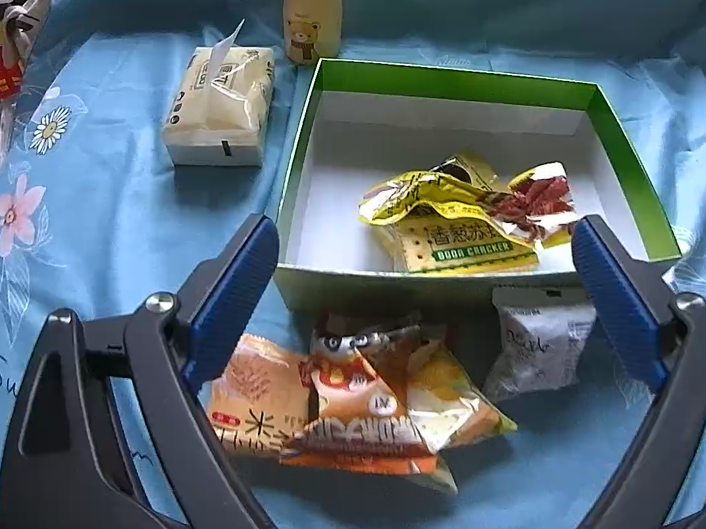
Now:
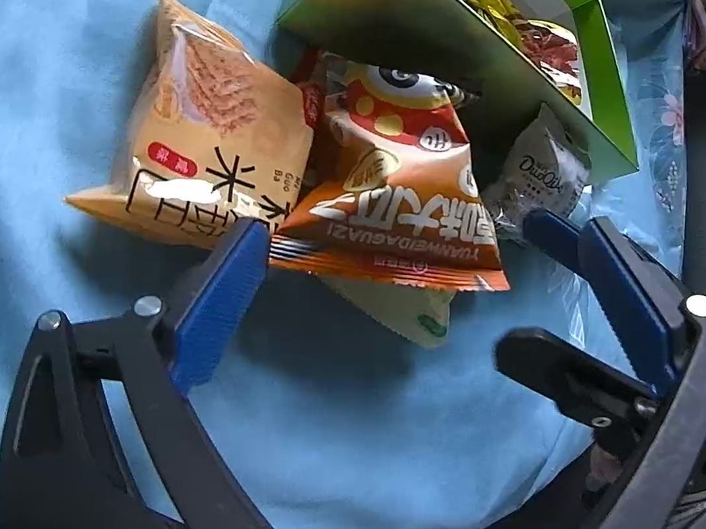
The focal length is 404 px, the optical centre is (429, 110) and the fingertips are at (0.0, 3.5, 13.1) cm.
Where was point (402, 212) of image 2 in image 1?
[333, 431]
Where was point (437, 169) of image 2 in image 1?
[351, 402]
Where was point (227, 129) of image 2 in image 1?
[255, 399]
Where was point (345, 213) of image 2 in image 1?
[305, 434]
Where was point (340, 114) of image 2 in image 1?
[315, 373]
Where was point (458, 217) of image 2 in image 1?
[375, 428]
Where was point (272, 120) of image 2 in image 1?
[281, 389]
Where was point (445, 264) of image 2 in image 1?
[384, 456]
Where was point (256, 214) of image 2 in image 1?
[274, 441]
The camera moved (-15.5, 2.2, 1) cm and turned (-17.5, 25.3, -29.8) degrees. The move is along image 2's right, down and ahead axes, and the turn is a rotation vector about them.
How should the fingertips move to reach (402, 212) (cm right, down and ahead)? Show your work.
In image 1: (333, 431)
Lens distortion: too large to triangulate
Estimated depth ≈ 11.7 cm
Right of the camera = (x - centre x) × depth / focal length = (402 - 429) × 11.7 / 404 = -0.8 cm
Down from the camera = (y - centre y) × depth / focal length = (212 - 110) × 11.7 / 404 = 3.0 cm
Offset = (right, down, depth) - fingertips = (-0.8, 3.0, 11.7) - (0.0, 3.5, 13.1) = (-0.8, -0.5, -1.4) cm
Between the fingers? yes
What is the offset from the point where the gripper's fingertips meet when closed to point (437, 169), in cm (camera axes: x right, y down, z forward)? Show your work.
In image 1: (351, 402)
Lens distortion: too large to triangulate
Estimated depth ≈ 12.9 cm
Right of the camera = (x - centre x) × depth / focal length = (437 - 429) × 12.9 / 404 = 0.3 cm
Down from the camera = (y - centre y) × depth / focal length = (169 - 110) × 12.9 / 404 = 1.9 cm
Offset = (right, down, depth) - fingertips = (0.3, 1.9, 12.9) - (0.0, 3.5, 13.1) = (0.3, -1.6, -0.2) cm
Between the fingers? maybe
